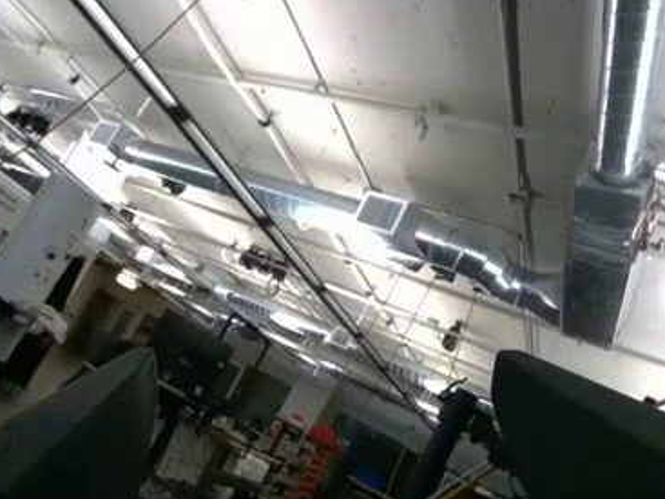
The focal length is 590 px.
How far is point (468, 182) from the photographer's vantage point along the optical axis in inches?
133.20

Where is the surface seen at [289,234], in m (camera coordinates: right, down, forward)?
(-0.365, -0.114, 4.748)

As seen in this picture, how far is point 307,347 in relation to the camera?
15.875ft

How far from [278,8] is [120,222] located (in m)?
2.532

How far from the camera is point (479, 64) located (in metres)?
2.635

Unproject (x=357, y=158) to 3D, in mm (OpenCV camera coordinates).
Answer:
(141, -546, 3617)

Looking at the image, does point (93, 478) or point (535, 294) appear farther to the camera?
point (535, 294)

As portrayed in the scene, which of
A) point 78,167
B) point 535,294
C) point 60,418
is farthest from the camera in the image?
point 78,167

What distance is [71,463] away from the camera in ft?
0.221

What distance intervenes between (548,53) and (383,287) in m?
2.670

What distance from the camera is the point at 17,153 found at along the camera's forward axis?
173.37 inches

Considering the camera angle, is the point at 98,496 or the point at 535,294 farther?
the point at 535,294

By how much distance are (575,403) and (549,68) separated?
2666 millimetres

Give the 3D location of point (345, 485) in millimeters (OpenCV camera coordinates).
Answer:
(86, 1779, 4389)

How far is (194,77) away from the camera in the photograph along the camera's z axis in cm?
362.1

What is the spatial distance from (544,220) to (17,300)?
3.296 meters

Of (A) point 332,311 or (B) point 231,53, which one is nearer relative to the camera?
(B) point 231,53

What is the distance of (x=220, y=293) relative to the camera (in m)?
4.815

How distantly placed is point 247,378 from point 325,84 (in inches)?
98.74

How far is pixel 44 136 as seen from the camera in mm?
4487

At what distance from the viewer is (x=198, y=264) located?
15.934 ft

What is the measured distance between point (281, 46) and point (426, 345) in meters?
2.733

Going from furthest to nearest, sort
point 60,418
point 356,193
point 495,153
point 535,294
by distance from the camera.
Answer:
point 356,193 → point 535,294 → point 495,153 → point 60,418
